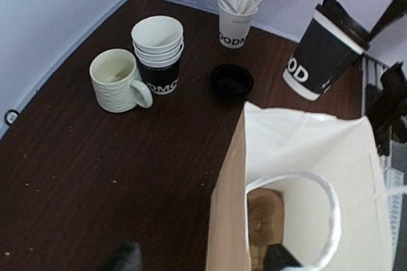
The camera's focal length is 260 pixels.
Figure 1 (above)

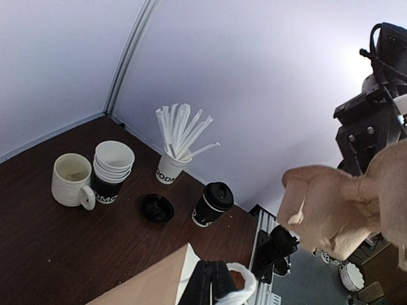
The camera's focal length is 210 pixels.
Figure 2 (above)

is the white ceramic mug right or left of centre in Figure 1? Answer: left
